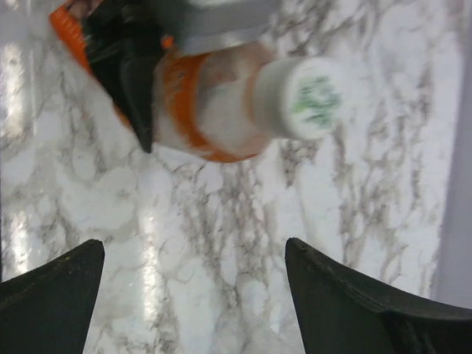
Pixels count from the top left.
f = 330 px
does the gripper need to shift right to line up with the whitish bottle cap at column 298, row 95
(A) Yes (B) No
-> (A)
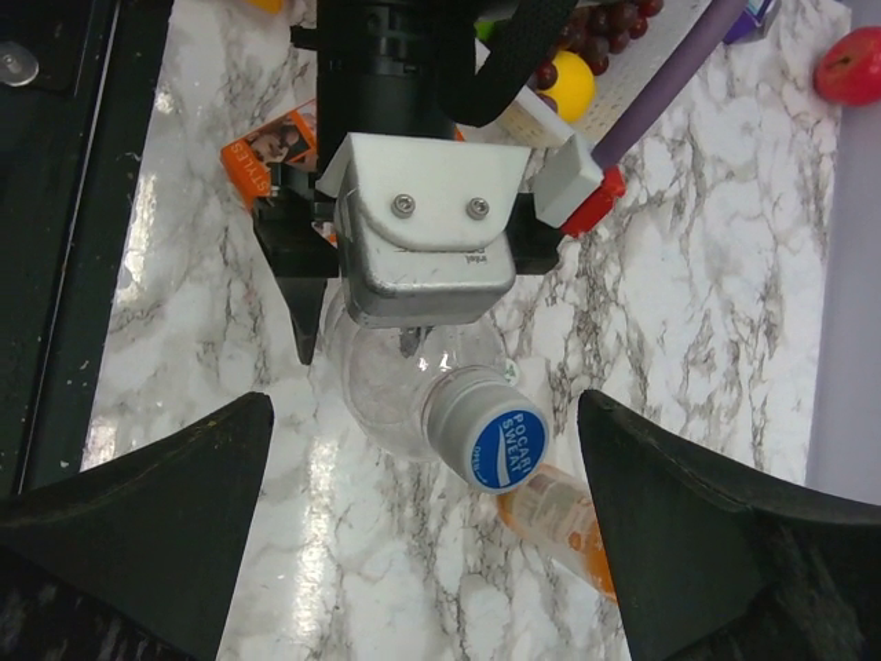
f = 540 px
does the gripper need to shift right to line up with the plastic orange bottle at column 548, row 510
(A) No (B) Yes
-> (B)
